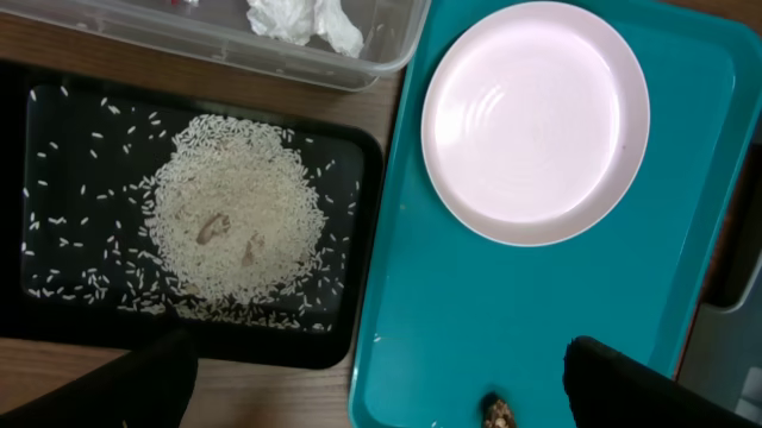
if the gripper shifts left, is it moving toward the teal tray at column 480, row 304? (yes/no)
Answer: no
Would a 0.46 m advance of the gripper leave its fingertips short of the spot where they're even with the white plate at column 538, row 114? (yes/no)
Answer: no
are my fingertips right of the white plate at column 538, row 114? (yes/no)
Answer: no
